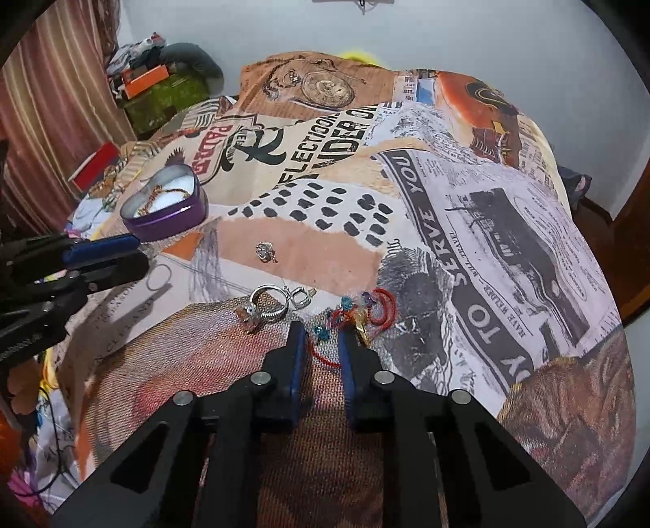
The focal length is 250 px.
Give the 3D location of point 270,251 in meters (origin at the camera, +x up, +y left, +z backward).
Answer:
(0.011, 0.029, -0.154)

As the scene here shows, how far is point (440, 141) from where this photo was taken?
0.266 meters

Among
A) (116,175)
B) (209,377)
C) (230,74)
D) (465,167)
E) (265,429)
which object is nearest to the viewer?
(265,429)

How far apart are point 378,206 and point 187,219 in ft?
0.595

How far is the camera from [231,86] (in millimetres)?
1322

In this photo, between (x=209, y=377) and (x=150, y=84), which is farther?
(x=150, y=84)

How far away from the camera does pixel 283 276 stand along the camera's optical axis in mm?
143

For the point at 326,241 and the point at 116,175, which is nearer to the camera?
the point at 326,241

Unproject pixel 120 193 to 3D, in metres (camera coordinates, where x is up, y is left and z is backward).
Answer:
(0.244, 0.632, -0.598)

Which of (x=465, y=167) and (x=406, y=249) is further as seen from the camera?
(x=465, y=167)

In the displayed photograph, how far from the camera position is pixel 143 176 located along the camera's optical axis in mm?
282

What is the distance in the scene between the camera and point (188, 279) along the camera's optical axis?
0.149 metres

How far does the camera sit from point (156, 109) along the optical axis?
3.546 ft

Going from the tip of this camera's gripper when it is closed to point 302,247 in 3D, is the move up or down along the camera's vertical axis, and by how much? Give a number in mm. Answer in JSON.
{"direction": "up", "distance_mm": 49}

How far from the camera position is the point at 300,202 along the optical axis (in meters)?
0.174

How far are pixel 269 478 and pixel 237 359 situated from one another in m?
0.060

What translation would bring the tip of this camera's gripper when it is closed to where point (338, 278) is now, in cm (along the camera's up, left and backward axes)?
(3.1, -1.1, -0.9)

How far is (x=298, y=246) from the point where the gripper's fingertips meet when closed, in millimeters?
58

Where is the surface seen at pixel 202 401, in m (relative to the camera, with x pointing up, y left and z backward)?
(-0.043, 0.037, -0.067)

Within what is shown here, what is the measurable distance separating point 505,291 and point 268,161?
266 mm

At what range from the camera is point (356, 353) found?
94 mm

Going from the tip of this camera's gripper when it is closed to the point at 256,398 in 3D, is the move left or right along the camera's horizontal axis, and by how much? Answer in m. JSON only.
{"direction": "left", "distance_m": 0.020}

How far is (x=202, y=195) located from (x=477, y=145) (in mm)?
415

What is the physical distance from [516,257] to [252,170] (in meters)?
0.278

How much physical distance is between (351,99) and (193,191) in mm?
466

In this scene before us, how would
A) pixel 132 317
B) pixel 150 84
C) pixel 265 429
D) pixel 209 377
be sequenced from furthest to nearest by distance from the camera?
pixel 150 84
pixel 132 317
pixel 209 377
pixel 265 429

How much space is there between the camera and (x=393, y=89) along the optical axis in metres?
0.526
